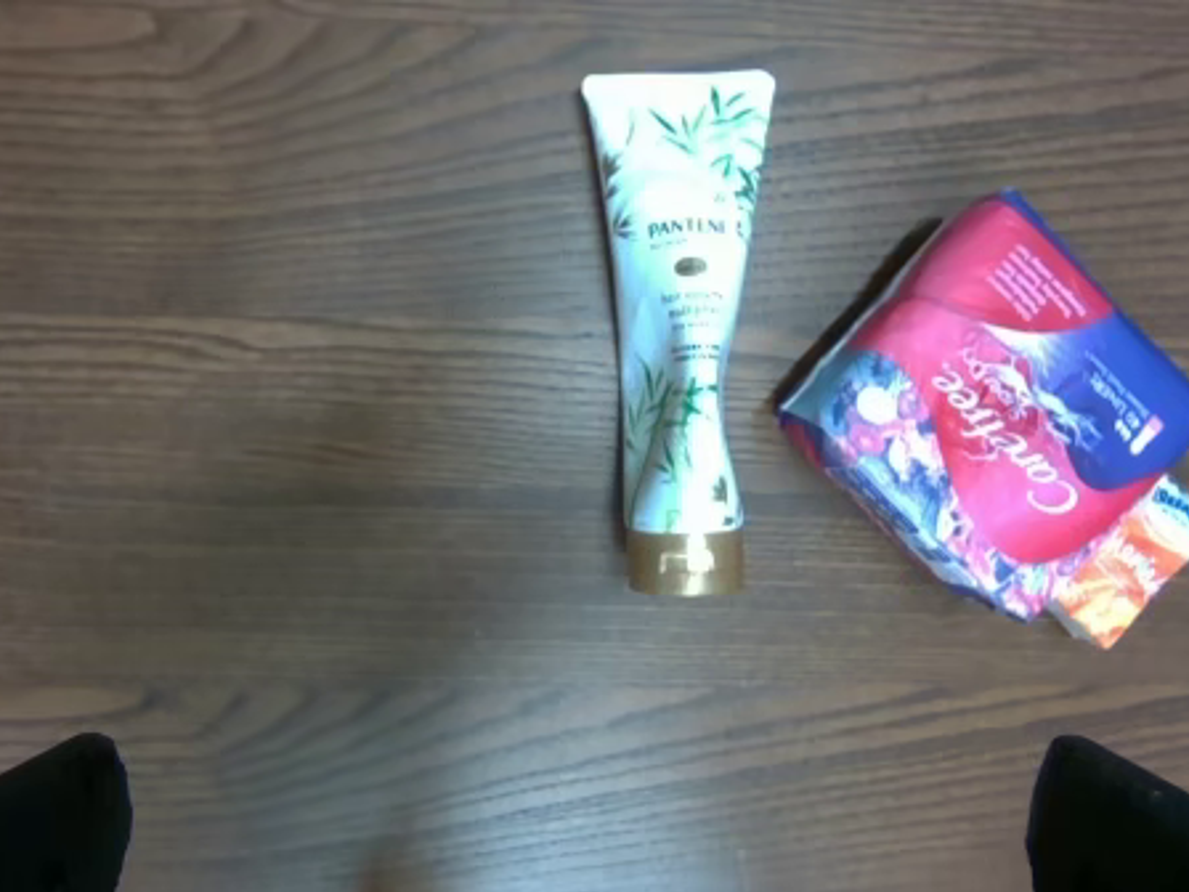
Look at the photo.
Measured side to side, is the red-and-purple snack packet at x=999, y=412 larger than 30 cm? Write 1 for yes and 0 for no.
0
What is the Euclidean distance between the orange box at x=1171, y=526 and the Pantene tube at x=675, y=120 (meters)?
0.266 m
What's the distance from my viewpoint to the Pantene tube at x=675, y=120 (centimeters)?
34.5 cm
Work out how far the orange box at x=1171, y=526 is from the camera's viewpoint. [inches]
14.1 in
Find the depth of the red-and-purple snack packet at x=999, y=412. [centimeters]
32.4 cm
